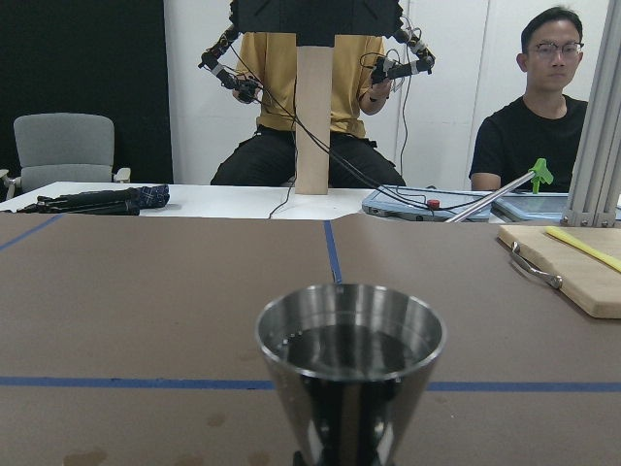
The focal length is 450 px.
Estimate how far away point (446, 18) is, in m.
2.374
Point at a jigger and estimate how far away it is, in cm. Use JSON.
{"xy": [350, 351], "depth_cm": 19.4}
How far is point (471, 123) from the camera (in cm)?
254.7
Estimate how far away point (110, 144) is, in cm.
224.9
